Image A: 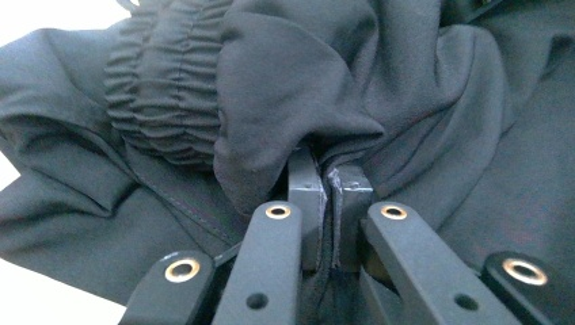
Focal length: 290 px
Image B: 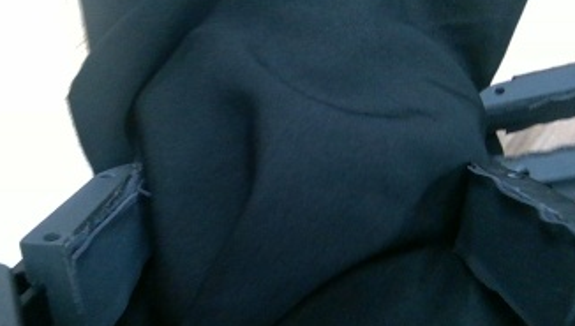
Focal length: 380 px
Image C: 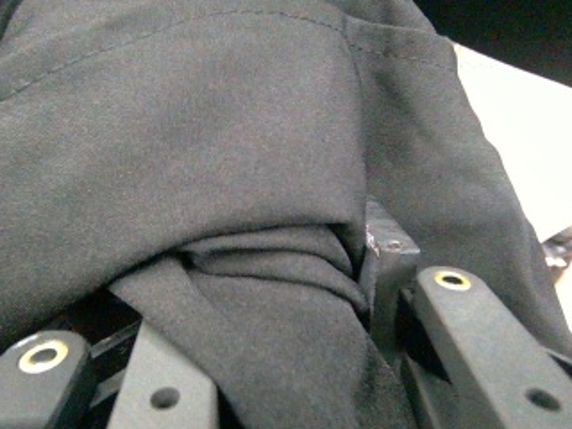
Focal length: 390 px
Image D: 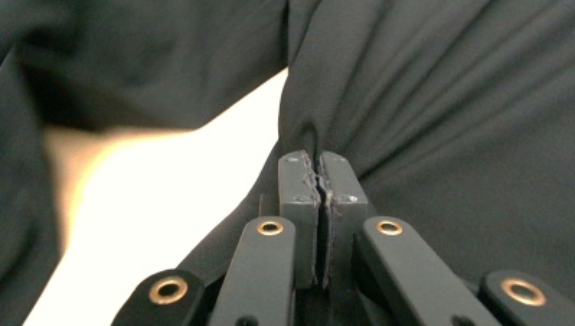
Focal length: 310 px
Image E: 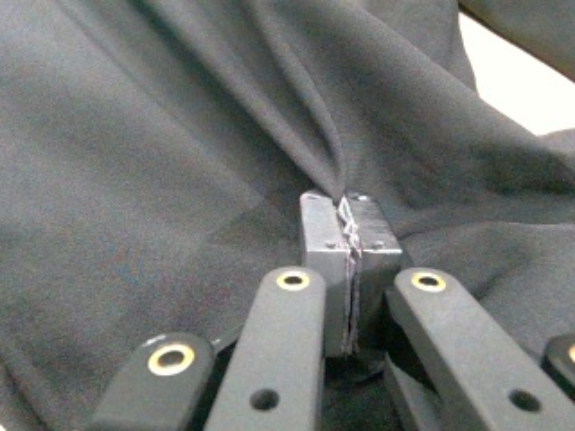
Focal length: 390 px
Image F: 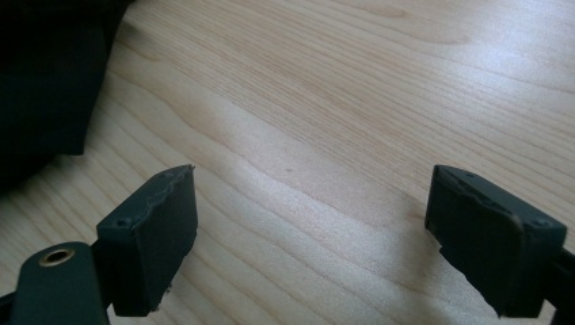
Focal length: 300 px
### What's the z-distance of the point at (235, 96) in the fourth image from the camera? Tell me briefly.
Close to 18.0 cm.

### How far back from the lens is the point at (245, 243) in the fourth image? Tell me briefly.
About 6.7 cm.

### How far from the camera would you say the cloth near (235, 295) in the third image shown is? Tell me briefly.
About 7.1 cm.

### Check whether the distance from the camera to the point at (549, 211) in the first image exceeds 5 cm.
yes

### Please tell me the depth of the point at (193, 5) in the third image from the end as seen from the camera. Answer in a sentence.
It's 18.2 cm away.

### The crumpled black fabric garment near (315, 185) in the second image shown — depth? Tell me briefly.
Maybe 8.4 cm.

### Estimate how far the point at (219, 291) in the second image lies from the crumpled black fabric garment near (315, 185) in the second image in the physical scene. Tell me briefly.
About 3.1 cm, straight-line.

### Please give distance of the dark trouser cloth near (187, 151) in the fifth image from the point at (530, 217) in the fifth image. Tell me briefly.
Approximately 12.3 cm.

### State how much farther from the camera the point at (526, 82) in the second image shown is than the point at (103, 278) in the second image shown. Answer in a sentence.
The point at (526, 82) in the second image shown sits 5.1 cm further back.

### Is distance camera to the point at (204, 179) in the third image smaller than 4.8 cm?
no

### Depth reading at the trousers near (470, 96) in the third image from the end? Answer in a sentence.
The trousers near (470, 96) in the third image from the end sits about 15.5 cm away.

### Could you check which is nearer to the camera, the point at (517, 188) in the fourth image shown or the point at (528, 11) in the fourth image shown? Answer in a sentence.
The closer one is the point at (517, 188) in the fourth image shown.

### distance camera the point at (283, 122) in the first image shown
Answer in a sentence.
It's about 8.9 cm away.

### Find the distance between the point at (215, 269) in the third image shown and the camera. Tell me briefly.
7.4 cm.

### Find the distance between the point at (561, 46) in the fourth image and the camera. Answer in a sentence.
The point at (561, 46) in the fourth image sits about 16.5 cm away.

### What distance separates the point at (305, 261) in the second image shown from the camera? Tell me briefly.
Estimated at 8.2 cm.

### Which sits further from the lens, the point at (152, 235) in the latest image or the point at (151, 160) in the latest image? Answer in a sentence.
The point at (151, 160) in the latest image is the more distant one.

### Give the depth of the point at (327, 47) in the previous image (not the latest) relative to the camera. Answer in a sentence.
I'd say 13.5 cm.

